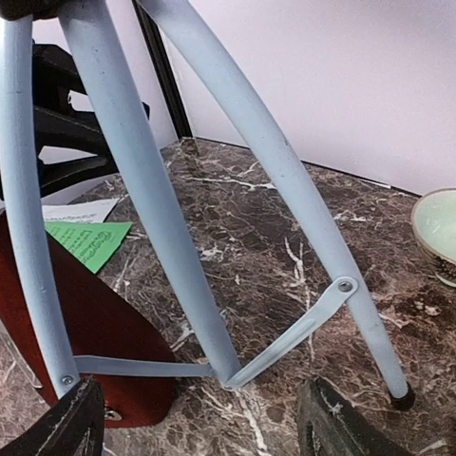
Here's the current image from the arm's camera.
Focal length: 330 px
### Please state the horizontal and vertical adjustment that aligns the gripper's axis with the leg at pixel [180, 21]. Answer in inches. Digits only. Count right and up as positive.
(-0.3, 4.3)

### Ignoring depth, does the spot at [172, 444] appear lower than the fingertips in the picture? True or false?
True

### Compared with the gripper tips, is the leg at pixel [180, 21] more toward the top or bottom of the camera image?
Top

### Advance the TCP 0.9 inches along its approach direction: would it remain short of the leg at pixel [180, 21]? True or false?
True

